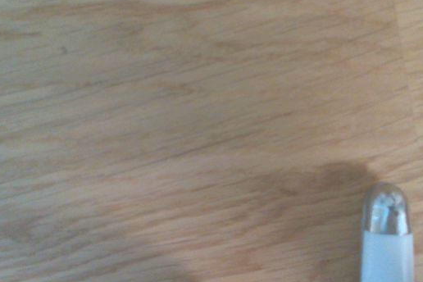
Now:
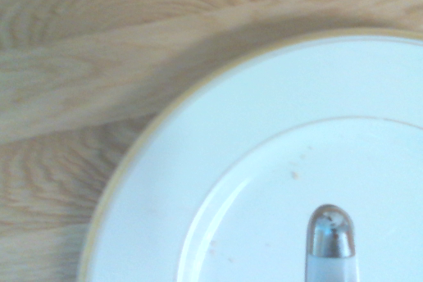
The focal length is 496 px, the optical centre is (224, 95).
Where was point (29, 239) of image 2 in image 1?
out of view
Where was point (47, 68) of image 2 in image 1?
out of view
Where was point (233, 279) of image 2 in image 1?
out of view
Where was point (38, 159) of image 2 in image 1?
out of view
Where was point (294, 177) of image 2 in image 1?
out of view
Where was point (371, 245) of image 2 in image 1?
out of view
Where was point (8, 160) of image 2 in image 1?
out of view
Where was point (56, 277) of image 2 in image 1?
out of view
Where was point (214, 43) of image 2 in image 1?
out of view
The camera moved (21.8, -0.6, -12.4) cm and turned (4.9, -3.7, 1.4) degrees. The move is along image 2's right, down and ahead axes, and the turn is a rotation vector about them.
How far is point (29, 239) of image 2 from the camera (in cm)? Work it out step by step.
Same point in image 1: out of view, so can't triangulate
Depth ≈ 26.0 cm
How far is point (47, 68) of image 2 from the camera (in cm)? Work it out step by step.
Same point in image 1: out of view, so can't triangulate
Depth ≈ 26.7 cm
